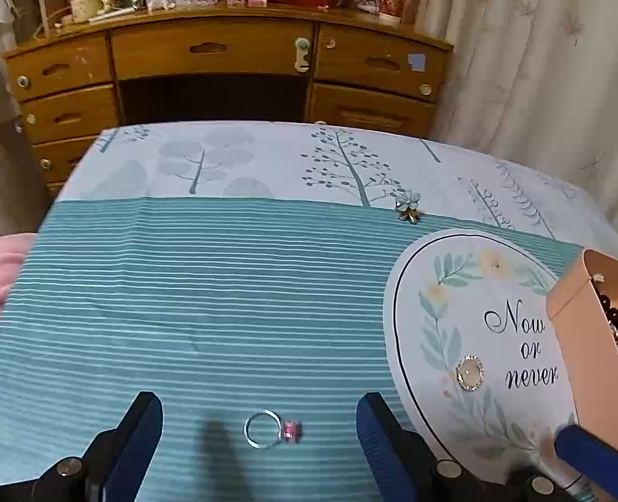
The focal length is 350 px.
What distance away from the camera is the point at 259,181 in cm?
26.0

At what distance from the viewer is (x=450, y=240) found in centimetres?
24.8

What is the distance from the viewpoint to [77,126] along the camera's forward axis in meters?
0.79

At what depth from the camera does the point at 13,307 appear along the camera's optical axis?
0.503 ft

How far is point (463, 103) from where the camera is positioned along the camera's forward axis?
2.423ft

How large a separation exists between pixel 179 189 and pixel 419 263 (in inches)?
7.00

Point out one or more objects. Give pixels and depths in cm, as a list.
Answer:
- round gold brooch (469, 372): 17.2 cm
- wooden desk (229, 74): 76.9 cm
- pink stone (273, 429): 13.7 cm
- small flower brooch (409, 207): 26.2 cm
- teal striped cloth (199, 311): 17.3 cm

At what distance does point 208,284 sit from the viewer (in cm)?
18.7

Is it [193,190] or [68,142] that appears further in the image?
[68,142]

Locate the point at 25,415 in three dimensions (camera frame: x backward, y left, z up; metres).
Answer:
(-0.113, 0.138, -0.076)

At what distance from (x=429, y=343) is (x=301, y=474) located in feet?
0.33

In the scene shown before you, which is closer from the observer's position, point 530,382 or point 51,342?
point 51,342

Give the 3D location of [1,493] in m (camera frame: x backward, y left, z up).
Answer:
(-0.043, 0.074, -0.057)

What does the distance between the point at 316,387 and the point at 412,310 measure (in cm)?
7.7

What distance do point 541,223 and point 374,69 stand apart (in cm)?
64.1

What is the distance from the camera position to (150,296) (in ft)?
0.58

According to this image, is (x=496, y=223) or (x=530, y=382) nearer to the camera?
(x=530, y=382)

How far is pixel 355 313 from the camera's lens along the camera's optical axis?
0.617 ft
